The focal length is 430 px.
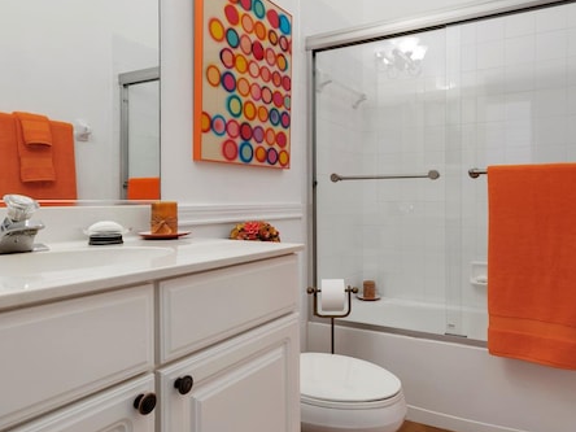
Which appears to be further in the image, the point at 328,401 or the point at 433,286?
the point at 433,286

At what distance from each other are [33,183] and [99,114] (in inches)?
10.0

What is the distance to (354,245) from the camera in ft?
7.83

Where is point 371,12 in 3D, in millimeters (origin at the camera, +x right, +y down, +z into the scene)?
(545, -1323, 2700)

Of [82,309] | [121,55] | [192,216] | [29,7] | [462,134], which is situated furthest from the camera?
[462,134]

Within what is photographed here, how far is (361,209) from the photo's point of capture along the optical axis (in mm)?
2365

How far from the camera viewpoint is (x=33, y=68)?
109cm

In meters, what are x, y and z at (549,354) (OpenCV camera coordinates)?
(0.95, 0.51, 1.50)

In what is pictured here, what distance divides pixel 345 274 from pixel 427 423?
0.80m

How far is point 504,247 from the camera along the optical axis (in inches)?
63.3

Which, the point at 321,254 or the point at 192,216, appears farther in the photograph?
the point at 321,254

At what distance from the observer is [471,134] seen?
1919mm

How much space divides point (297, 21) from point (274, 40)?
320 millimetres

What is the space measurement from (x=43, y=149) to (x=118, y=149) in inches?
7.9

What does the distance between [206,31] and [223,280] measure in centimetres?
100

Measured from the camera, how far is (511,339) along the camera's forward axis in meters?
1.58

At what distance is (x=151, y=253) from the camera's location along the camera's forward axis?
103 cm

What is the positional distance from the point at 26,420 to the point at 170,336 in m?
0.23

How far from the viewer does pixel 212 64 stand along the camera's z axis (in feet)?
5.03

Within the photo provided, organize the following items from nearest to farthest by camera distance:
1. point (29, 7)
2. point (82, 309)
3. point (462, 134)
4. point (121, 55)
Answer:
1. point (82, 309)
2. point (29, 7)
3. point (121, 55)
4. point (462, 134)

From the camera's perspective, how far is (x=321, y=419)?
1.32 m

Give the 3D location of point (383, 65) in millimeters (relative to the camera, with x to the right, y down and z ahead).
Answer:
(521, -819, 2267)

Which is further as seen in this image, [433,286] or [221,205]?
[433,286]
